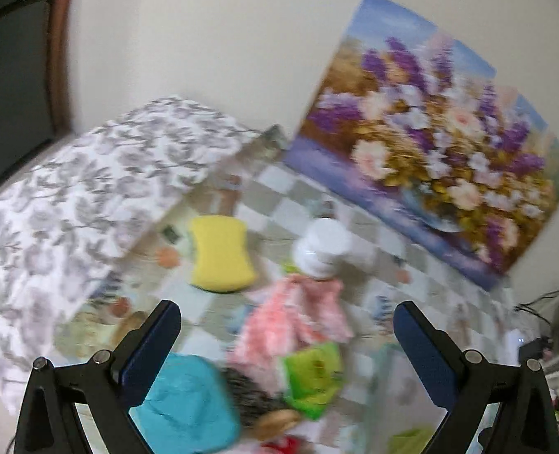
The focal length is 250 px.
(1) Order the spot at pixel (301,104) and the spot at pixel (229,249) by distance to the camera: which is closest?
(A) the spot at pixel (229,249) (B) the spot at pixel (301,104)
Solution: A
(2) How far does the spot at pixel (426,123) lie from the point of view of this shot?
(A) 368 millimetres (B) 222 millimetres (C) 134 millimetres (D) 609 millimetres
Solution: A
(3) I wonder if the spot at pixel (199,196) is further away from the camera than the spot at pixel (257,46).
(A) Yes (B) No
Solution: B
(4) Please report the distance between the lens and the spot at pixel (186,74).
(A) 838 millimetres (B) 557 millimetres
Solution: B
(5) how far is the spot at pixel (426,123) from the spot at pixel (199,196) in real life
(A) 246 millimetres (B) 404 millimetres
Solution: B
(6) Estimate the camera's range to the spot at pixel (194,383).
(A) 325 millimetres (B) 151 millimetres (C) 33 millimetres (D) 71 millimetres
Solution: B
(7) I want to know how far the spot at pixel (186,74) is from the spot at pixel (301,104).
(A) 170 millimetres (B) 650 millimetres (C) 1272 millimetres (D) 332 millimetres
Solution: D
